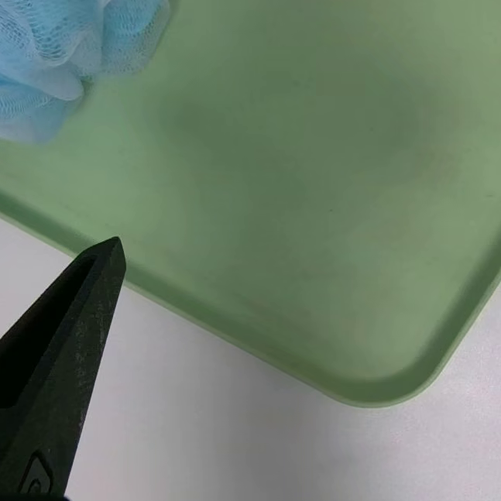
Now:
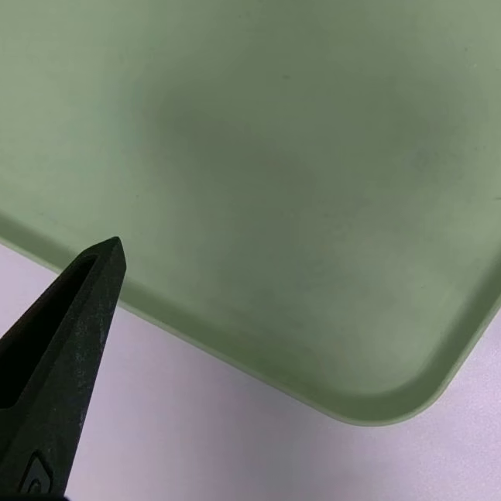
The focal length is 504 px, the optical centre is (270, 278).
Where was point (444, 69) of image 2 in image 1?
[438, 77]
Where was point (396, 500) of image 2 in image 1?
[394, 482]
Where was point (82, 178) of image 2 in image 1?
[104, 173]
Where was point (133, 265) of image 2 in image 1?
[150, 255]
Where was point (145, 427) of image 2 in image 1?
[156, 409]
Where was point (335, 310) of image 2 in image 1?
[337, 299]
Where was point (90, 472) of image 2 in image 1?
[102, 454]
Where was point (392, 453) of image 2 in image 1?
[389, 436]
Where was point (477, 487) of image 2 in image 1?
[470, 469]
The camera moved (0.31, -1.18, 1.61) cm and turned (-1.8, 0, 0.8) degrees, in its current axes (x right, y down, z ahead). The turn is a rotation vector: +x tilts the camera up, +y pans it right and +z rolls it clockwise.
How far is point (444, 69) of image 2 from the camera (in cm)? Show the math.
Same point in image 1: (438, 77)
Lens distortion: small
With the camera's turn undone = (438, 77) rotated by (1.8, 0, -0.8) degrees = (437, 56)
Shift in y = 56 - 69 = -13 px
Pixels from centre = 56 - 278 = -222 px
Depth = (focal length * move down - pixels from centre * move ahead) / shift = (504 * (-1.18) - (-222) * 1.61) / (-13) = (-594.72 - (-357.42)) / (-13) = -237.3 / (-13) = 18.3 cm
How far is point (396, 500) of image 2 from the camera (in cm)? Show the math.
Same point in image 1: (394, 482)
Lens distortion: small
With the camera's turn undone = (394, 482) rotated by (1.8, 0, -0.8) degrees = (395, 462)
Shift in y = 462 - 500 = -38 px
Pixels from centre = 462 - 278 = 184 px
Depth = (focal length * move down - pixels from centre * move ahead) / shift = (504 * (-1.18) - 184 * 1.61) / (-38) = (-594.72 - 296.24) / (-38) = -890.96 / (-38) = 23.4 cm
